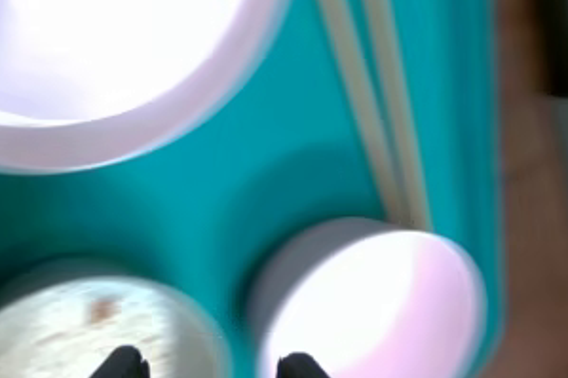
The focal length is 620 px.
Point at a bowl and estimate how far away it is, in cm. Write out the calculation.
Position in the image: (367, 299)
Opposite edges: (247, 307), (479, 345)
Size in the image = √((479 - 247)² + (345 - 307)²) = 235 px
Physical size ≈ 12.4 cm
Depth = focal length × physical size / size in the image = 620 × 12.4 / 235 = 32.7 cm
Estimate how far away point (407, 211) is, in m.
0.33
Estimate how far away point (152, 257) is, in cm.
29.5
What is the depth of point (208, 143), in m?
0.29
